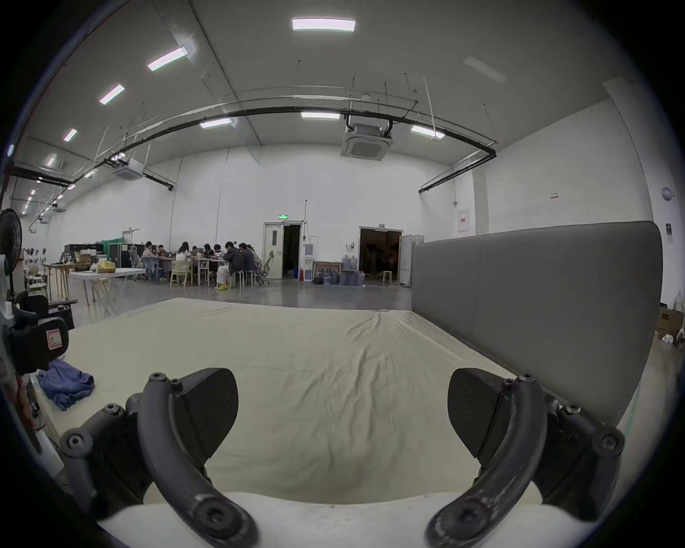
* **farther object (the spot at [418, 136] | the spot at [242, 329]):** the spot at [418, 136]
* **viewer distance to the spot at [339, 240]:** 23.7 feet
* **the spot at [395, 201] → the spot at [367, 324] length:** 23.7 feet
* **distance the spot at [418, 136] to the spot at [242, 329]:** 25.3 feet
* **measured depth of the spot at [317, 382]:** 1.8 feet
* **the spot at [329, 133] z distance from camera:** 20.0 feet
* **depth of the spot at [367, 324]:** 3.7 feet
